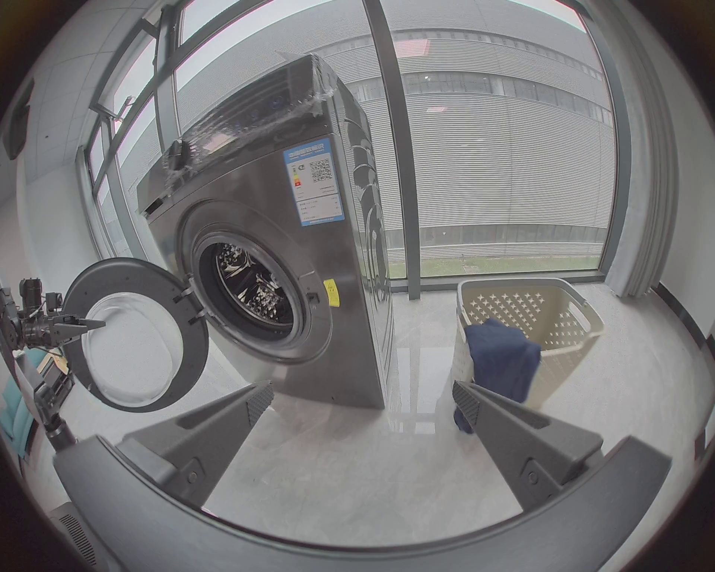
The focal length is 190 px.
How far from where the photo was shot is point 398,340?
82.5 centimetres

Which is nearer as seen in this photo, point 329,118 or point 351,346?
point 329,118

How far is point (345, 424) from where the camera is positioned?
547 mm

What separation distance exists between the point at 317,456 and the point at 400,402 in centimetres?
32.1

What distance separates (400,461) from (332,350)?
39.1 centimetres

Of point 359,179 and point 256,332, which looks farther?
point 256,332

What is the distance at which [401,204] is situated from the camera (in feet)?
2.841

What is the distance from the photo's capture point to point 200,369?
465 millimetres

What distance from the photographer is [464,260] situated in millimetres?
1021

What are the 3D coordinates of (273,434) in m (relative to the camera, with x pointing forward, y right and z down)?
(0.531, -0.293, 0.513)

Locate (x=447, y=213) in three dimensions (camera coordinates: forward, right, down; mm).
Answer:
(907, 460, -371)

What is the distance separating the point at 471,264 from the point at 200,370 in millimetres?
1339

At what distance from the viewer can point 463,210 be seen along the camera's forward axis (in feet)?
2.896

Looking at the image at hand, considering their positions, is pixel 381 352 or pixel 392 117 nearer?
pixel 381 352

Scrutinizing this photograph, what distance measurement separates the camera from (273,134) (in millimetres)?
204

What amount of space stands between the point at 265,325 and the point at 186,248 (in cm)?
30.6

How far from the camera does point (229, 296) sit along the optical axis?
0.522 metres

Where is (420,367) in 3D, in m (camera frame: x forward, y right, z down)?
(0.686, 0.241, 0.315)

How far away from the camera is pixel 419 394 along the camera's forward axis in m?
0.593

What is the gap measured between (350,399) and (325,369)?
0.173m

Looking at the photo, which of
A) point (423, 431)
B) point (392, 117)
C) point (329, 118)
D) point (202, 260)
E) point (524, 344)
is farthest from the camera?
point (392, 117)

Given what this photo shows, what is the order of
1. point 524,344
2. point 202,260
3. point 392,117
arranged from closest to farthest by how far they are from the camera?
point 524,344 → point 202,260 → point 392,117

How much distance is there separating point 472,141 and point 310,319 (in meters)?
1.029
